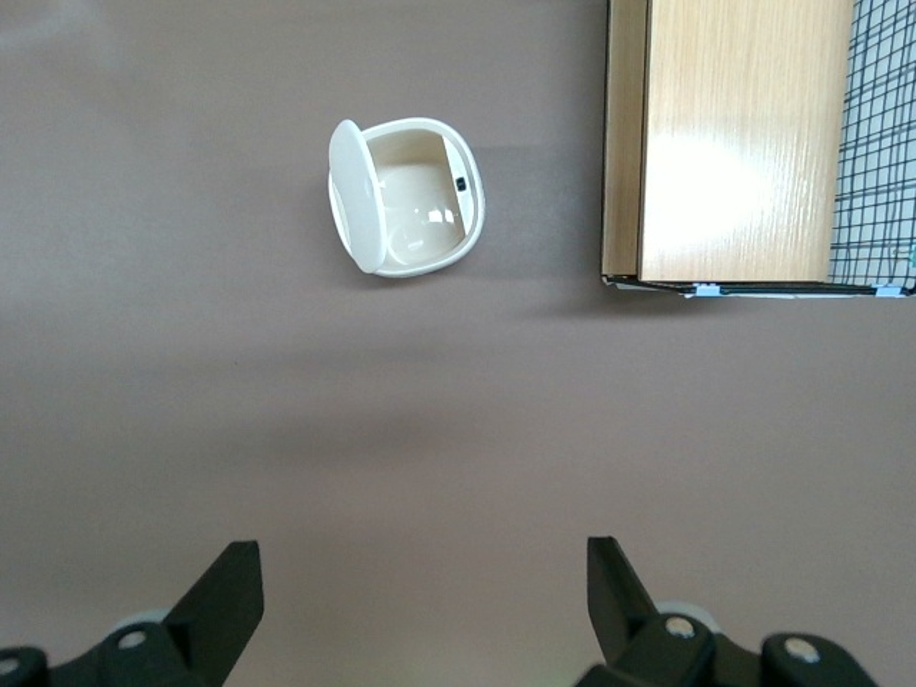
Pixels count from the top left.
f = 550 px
The sideways and vertical offset from the gripper's axis to the can at x=418, y=201 is four centimetres left and fourteen centimetres up.
From the viewpoint of this photo, the can at x=418, y=201 is fifty-five centimetres away.
